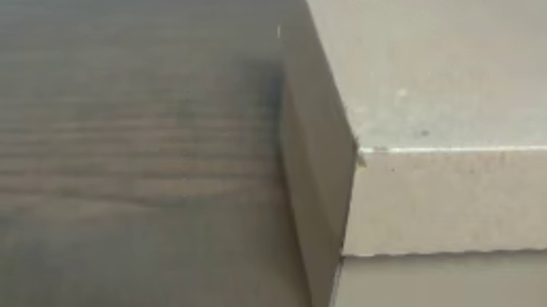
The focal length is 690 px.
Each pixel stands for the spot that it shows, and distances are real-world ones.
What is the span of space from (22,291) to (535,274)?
201mm

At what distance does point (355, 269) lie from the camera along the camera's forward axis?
23.2 cm

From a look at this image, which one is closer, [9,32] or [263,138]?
[263,138]

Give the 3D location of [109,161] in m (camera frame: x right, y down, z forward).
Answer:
(-0.081, 0.005, 0.345)

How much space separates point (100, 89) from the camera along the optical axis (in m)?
0.389

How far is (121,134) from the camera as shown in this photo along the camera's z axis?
361 millimetres

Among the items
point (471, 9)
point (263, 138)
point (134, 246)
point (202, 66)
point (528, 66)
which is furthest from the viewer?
point (202, 66)

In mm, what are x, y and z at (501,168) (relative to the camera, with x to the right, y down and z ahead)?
(69, 5, 206)

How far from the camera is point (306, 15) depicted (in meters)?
0.268

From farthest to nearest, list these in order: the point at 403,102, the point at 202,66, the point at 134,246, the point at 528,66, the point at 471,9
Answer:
the point at 202,66
the point at 134,246
the point at 471,9
the point at 528,66
the point at 403,102

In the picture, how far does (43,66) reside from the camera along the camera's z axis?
0.403 meters

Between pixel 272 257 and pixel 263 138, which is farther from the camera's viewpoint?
pixel 263 138

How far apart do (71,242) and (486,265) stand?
0.176m

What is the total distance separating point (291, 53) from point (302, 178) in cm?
5.3

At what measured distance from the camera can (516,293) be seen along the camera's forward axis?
252mm

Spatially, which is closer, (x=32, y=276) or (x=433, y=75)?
(x=433, y=75)

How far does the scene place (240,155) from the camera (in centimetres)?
35.7

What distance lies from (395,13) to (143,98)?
0.171 meters

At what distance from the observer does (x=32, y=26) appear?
43.4 cm

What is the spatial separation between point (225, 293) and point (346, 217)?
0.097 metres

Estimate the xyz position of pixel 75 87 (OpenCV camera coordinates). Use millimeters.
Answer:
(-110, -36, 389)

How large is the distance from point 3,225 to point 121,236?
0.052 meters

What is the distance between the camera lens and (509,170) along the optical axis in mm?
207
